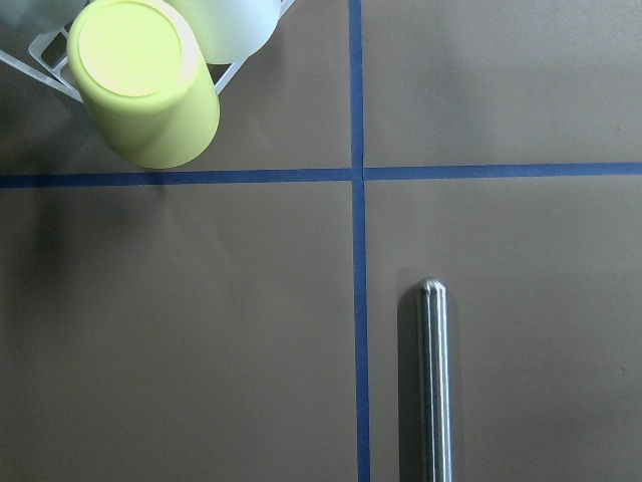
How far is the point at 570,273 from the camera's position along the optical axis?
0.36 meters

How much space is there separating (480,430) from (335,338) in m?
0.14

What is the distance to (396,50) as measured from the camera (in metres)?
0.36

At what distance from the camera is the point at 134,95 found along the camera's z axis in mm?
206

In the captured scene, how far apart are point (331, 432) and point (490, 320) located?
0.15 m

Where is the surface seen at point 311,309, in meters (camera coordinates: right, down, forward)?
(-0.008, 0.052, 0.364)

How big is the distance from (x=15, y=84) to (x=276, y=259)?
24.3 cm

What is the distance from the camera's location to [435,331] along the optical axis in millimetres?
351

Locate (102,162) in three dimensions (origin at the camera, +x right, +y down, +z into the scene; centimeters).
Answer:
(-16.9, -6.3, 36.1)

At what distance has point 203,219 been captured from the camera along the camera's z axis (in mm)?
362

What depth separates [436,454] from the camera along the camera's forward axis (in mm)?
352

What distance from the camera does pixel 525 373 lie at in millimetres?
366

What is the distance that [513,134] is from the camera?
36.3cm

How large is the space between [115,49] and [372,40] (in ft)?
0.71

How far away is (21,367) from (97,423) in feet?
0.24

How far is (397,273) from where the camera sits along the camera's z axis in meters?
0.36

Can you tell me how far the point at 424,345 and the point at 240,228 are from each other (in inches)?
6.60

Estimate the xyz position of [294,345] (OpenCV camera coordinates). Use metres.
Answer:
(-0.021, 0.080, 0.364)
